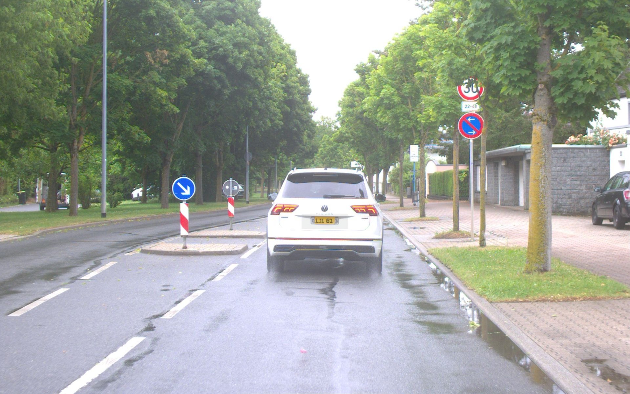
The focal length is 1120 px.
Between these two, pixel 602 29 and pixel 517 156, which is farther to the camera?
pixel 517 156

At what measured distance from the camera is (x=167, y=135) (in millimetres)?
51328

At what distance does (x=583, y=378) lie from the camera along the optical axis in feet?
27.9

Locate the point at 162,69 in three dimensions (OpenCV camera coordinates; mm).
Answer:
(-5550, -4518, 41551)

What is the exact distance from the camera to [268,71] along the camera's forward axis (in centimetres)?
5096

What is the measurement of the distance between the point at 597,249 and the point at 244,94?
32.4m

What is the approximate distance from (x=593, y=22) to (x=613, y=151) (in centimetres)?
2499

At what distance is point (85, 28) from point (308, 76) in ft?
149

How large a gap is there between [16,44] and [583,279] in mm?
20875

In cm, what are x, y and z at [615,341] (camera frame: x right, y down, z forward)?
(273, 133, 1012)

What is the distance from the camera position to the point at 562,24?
1490 cm

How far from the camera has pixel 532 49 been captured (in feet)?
48.9

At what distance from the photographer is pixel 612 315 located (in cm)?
1187

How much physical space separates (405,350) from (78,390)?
127 inches

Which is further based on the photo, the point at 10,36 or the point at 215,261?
the point at 10,36

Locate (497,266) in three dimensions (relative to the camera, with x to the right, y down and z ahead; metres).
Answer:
(2.84, 1.12, 17.28)

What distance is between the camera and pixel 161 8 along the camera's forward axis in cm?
3989

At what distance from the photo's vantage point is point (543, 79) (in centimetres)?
1507

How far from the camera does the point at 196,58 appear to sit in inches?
1671

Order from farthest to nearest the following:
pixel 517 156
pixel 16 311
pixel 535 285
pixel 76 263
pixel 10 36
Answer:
pixel 517 156, pixel 10 36, pixel 76 263, pixel 535 285, pixel 16 311

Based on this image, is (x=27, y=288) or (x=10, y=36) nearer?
(x=27, y=288)

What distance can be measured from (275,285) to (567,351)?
7.20 metres

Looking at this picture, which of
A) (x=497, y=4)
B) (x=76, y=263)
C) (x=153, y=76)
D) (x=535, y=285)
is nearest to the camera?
(x=535, y=285)
